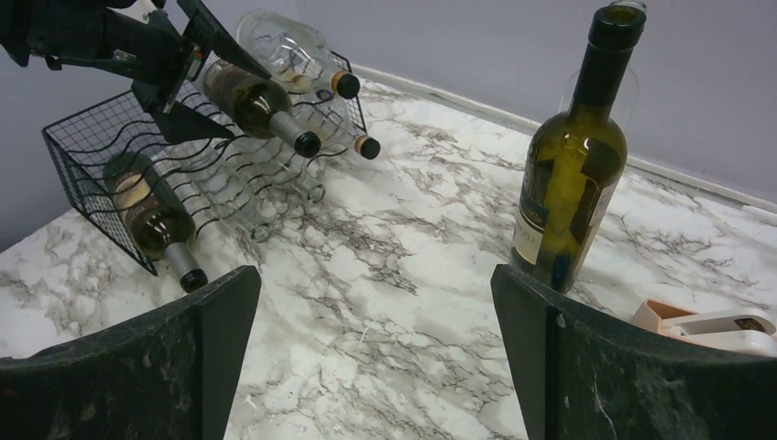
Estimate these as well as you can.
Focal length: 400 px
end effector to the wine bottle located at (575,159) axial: 14.9 cm.
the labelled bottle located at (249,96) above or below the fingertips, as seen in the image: Above.
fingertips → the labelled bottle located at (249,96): 39.7 cm.
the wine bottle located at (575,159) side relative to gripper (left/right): Right.
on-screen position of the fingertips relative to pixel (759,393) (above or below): Above.
